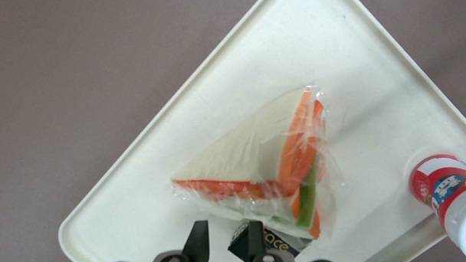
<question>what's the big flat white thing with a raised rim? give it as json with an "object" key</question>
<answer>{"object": "tray"}</answer>
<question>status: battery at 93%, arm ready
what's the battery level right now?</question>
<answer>93%</answer>
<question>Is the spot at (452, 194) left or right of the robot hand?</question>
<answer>Right.</answer>
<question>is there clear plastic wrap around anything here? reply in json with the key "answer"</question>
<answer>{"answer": "yes"}</answer>
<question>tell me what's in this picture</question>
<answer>a triangular sandwich in clear wrap with orange and green along its edges sits on a white tray, with a red and white bottle at the right and dark gripper fingers at the bottom.</answer>
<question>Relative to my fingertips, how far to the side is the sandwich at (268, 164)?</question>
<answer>Right 2.1 centimeters.</answer>
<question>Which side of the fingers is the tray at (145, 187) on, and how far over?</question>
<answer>Left 9.7 centimeters.</answer>
